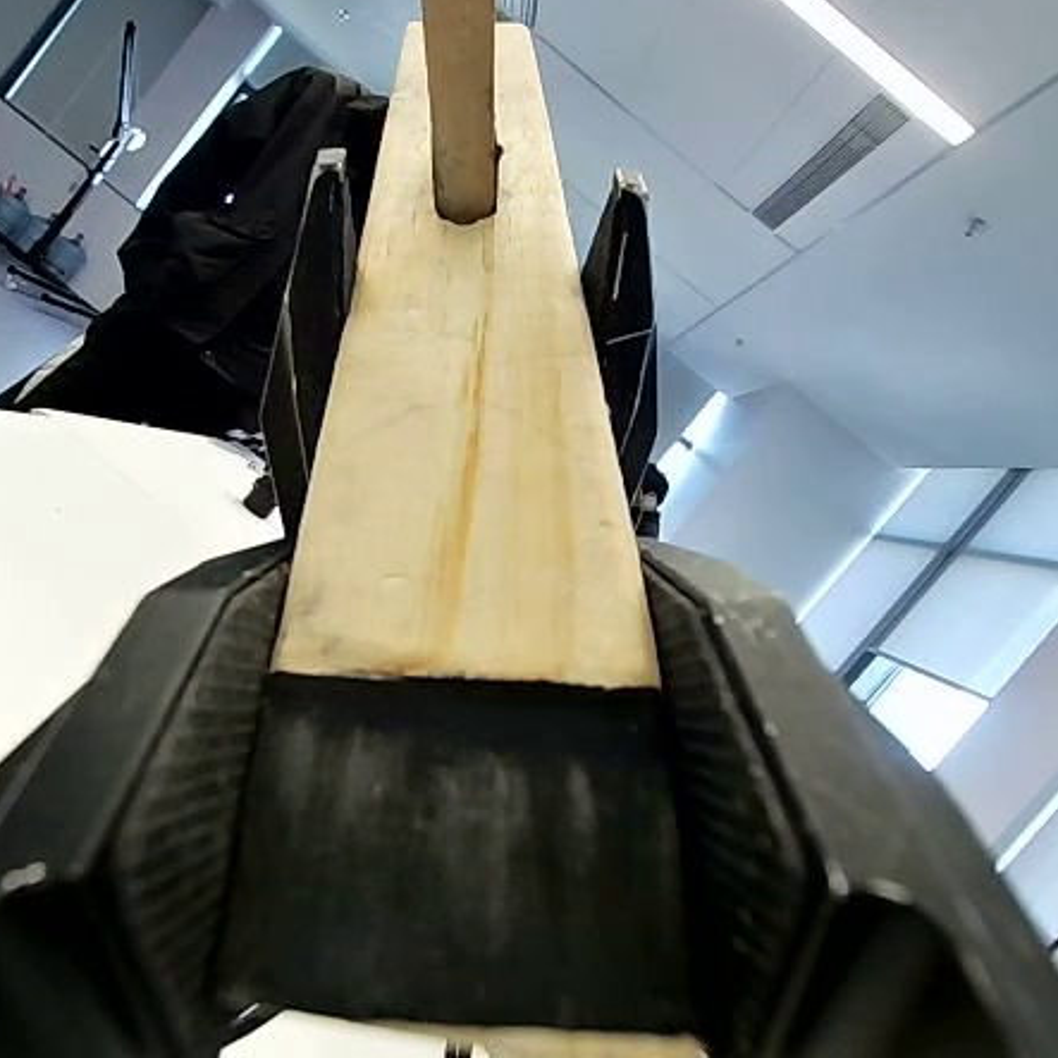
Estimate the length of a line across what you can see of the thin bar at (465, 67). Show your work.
Real size ≈ 1.0 cm
Endpoints: (427, 68), (492, 67)
Size in the image = sqrt((492 - 427)^2 + (68 - 67)^2) = 65 px
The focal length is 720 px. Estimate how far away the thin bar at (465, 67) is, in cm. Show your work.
Depth = focal length * real size / size in the image = 720 * 1.0 / 65 = 11.1 cm
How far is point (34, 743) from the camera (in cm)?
5.9
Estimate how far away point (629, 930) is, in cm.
6.4
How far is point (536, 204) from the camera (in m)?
0.129
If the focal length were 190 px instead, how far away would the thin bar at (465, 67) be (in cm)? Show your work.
Depth = focal length * real size / size in the image = 190 * 1.0 / 65 = 2.9 cm
